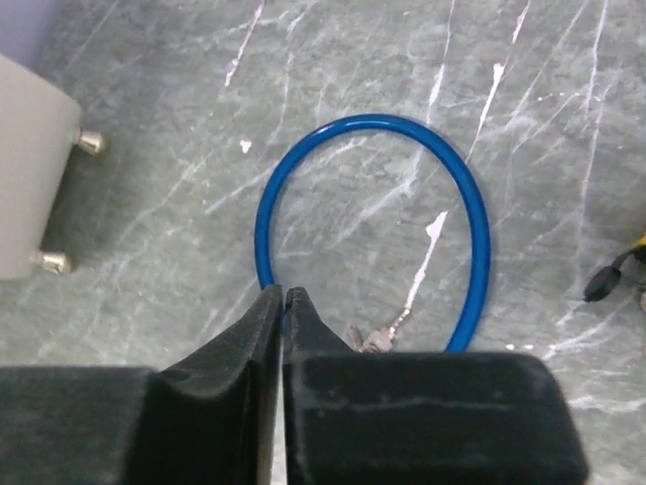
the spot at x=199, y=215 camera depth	38.8 centimetres
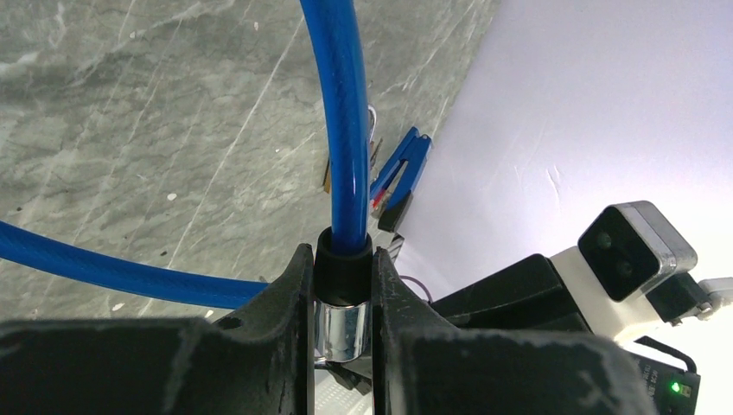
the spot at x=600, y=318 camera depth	19.9 centimetres
